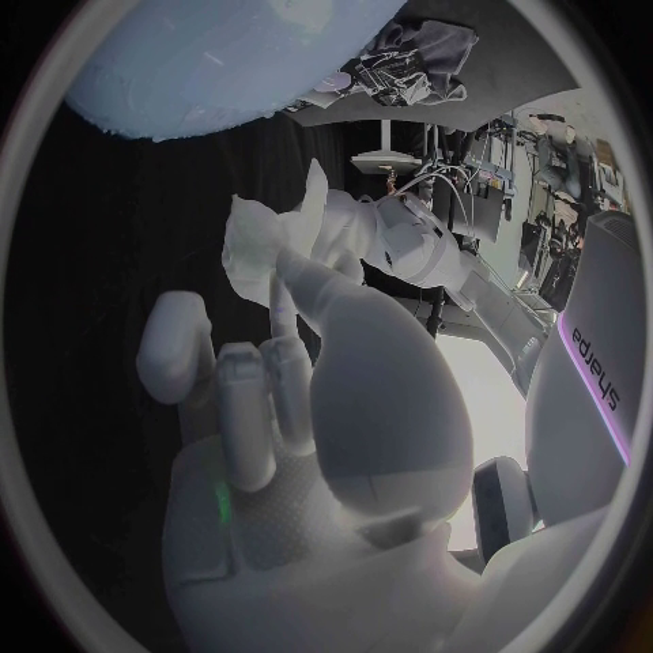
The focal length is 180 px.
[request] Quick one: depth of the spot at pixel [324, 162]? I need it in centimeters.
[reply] Around 154.9 cm.
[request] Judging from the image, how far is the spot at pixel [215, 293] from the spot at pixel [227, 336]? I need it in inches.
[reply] I get 6.8 in.
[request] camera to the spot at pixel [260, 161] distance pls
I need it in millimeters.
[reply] Maybe 742 mm.
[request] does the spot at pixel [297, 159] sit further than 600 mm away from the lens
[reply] yes
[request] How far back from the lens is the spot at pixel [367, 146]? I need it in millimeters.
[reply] Maybe 2059 mm.
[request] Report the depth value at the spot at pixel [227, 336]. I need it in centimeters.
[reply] The spot at pixel [227, 336] sits about 74.4 cm away.
